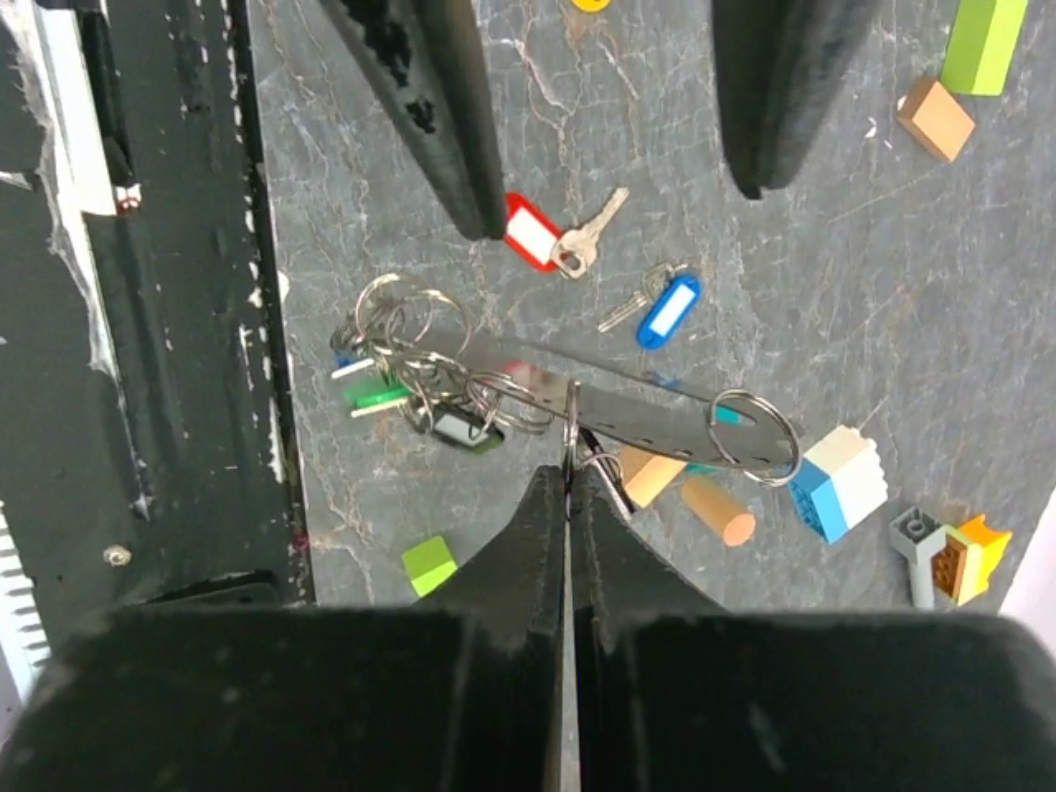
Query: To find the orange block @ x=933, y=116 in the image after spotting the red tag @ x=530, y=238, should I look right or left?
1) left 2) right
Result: 2
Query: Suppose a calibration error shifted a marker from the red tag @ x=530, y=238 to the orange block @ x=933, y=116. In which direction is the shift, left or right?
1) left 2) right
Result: 2
